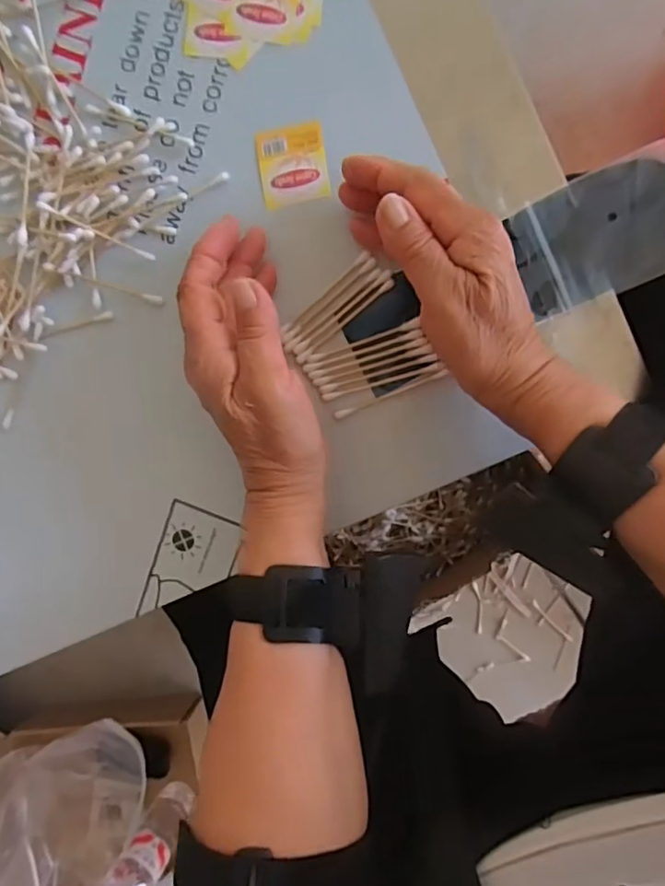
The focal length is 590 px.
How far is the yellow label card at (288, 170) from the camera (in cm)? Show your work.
Opposite edges: (286, 126), (301, 203)
Physical span ≈ 4.5 cm
Span in the image = √((301 − 286)² + (203 − 126)²) = 78 px
Depth = focal length × physical span ÷ span in the image = 590 × 4.5 ÷ 78 = 34.0 cm
